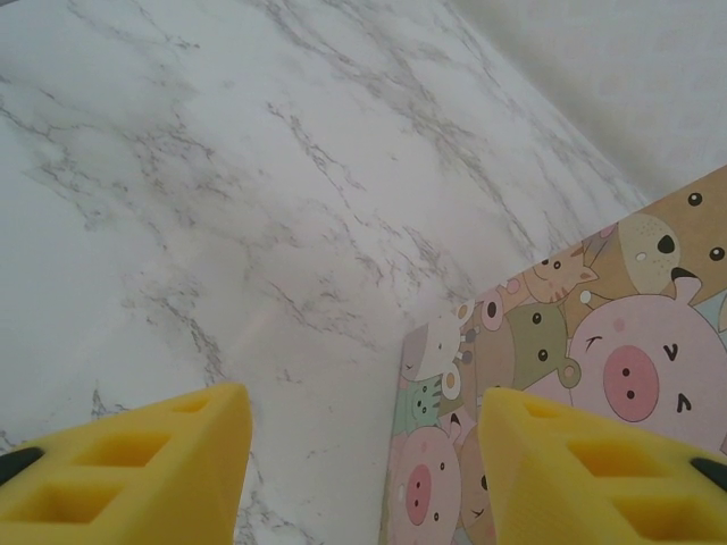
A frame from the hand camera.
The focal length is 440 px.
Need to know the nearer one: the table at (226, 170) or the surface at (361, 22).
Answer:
table at (226, 170)
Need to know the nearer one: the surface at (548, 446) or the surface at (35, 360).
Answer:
surface at (548, 446)
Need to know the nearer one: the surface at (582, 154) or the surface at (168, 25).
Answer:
surface at (168, 25)
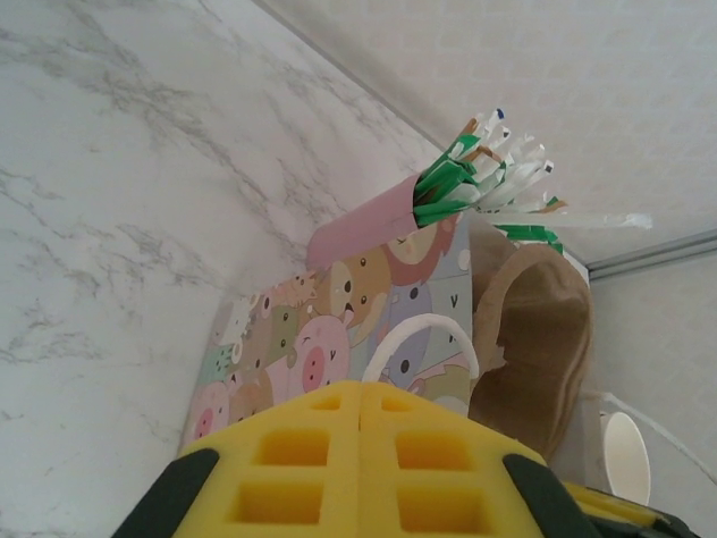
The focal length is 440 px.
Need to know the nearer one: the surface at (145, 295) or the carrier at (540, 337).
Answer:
carrier at (540, 337)
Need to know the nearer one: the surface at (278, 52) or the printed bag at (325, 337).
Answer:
printed bag at (325, 337)
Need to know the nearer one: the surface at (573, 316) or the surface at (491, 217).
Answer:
surface at (573, 316)
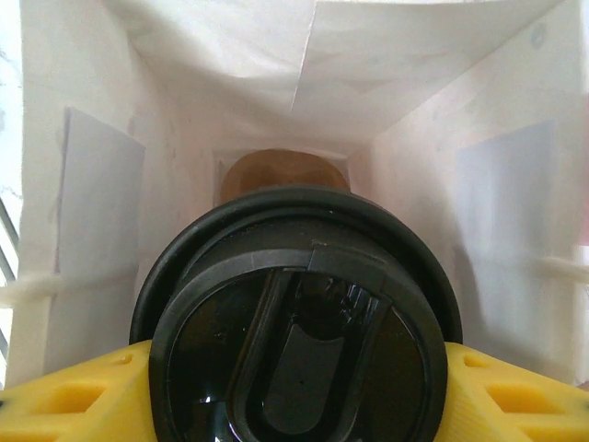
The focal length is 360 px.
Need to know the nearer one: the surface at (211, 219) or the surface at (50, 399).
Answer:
surface at (50, 399)
